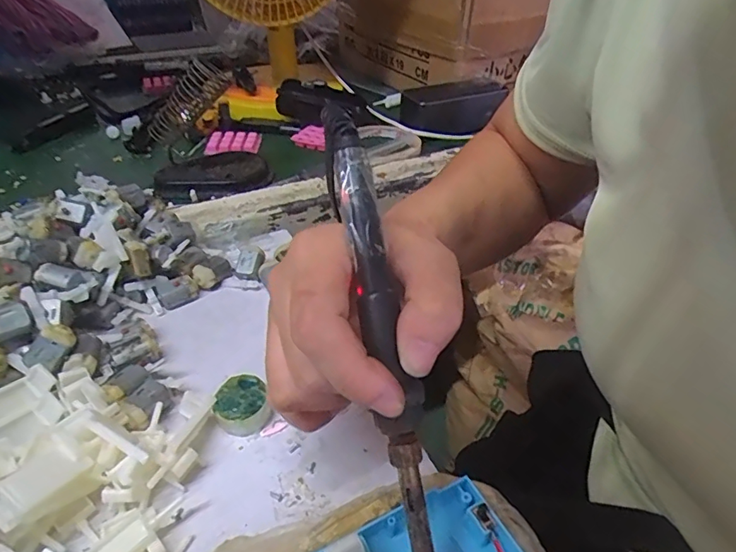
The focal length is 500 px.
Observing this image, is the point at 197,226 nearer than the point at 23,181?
Yes

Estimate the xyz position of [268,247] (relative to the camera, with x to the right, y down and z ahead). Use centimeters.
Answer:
(-8.7, -2.5, 43.7)

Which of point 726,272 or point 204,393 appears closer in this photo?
point 726,272

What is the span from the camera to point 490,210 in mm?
336

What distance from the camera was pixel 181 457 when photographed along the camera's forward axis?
10.16 inches

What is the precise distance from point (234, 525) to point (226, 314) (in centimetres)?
16.0

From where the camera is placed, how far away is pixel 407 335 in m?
0.187

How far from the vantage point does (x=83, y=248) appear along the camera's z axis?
0.342 metres

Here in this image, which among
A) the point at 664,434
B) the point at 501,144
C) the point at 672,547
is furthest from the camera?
the point at 501,144

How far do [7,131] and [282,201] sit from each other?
0.489m

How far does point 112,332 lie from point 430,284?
251 mm

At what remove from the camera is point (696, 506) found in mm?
225

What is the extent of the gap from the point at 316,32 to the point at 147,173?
429 millimetres

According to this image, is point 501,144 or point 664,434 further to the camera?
point 501,144

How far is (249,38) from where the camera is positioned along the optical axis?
0.866 meters

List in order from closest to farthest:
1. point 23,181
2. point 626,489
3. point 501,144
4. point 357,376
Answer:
1. point 357,376
2. point 626,489
3. point 501,144
4. point 23,181

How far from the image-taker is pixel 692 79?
20.0 centimetres

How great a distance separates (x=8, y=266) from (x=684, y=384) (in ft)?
1.249

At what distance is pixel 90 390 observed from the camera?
26.7 centimetres

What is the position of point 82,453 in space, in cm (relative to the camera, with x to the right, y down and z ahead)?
(-14.1, 8.7, 24.5)

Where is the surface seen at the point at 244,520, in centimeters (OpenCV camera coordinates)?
(-6.2, 12.3, 25.1)

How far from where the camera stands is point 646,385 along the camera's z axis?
0.697ft

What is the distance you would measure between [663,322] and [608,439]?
0.153m
